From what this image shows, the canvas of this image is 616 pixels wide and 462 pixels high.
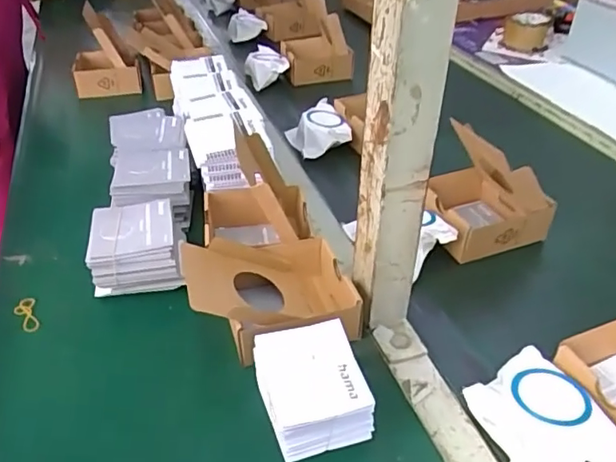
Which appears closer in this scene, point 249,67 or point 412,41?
point 412,41

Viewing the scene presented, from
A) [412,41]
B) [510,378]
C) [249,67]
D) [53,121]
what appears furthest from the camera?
[53,121]

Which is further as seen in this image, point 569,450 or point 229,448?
point 229,448

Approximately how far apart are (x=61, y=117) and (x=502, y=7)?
3.187 ft

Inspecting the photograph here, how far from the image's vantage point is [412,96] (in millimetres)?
388

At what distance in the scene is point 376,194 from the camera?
1.451 ft

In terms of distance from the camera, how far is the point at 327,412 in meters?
0.401

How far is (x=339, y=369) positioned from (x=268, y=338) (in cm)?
6.0

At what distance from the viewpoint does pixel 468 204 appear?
689 millimetres

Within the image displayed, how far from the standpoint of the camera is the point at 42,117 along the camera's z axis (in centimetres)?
115.7

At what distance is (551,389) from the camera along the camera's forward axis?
1.424ft

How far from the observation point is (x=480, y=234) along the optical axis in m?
0.589

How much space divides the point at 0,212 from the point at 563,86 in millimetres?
1021

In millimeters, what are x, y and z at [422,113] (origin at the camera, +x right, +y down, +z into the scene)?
(81, -83, 402)

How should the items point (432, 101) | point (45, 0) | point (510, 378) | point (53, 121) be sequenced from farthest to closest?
point (45, 0), point (53, 121), point (510, 378), point (432, 101)

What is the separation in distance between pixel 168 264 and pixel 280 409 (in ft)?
0.633

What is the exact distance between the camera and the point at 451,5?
35.9cm

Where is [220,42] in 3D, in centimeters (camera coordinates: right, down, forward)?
(-18.5, -39.9, 115.9)

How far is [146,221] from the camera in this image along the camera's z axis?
560 millimetres

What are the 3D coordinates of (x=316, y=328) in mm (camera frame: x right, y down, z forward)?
(7, 77, 440)

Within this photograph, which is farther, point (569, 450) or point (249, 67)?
point (249, 67)

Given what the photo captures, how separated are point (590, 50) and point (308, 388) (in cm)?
84.2

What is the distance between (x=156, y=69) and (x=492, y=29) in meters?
0.686
